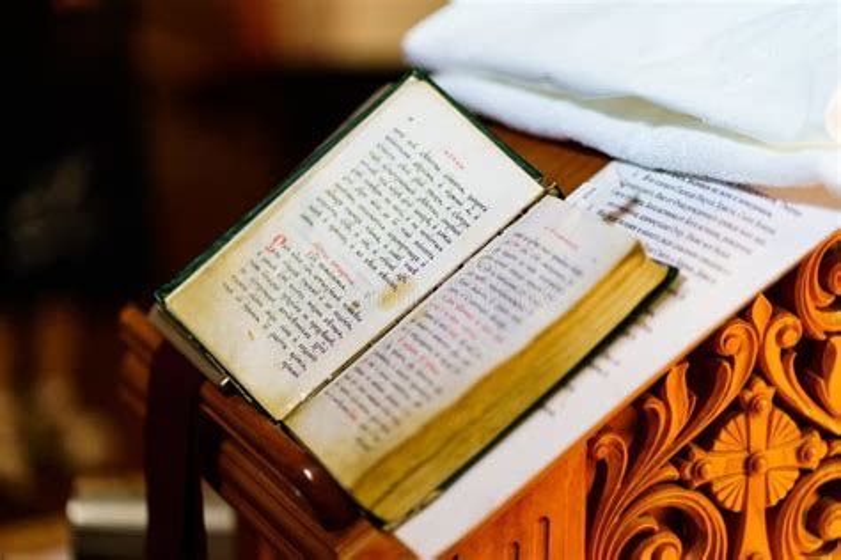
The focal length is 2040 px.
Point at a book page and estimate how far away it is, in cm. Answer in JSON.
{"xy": [350, 245], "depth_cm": 97.6}
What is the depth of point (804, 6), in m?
1.005
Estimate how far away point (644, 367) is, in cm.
89.1
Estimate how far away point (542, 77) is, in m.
1.067
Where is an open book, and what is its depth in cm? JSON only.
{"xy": [405, 296], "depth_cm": 94.5}
